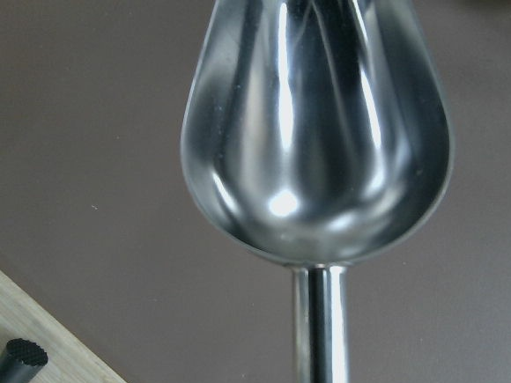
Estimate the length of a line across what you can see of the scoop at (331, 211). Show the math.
True size ≈ 7.9 cm
Opposite edges: (202, 211), (431, 211)
Size in pixels = 431 - 202 = 229 px
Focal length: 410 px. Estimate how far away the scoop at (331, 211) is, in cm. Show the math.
Distance = focal length · true size / size in pixels = 410 · 7.9 / 229 = 14.1 cm
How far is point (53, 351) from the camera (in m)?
0.32
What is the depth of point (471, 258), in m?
0.33
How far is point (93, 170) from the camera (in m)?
0.36
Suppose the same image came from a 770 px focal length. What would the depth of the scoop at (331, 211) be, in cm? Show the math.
Distance = focal length · true size / size in pixels = 770 · 7.9 / 229 = 26.6 cm
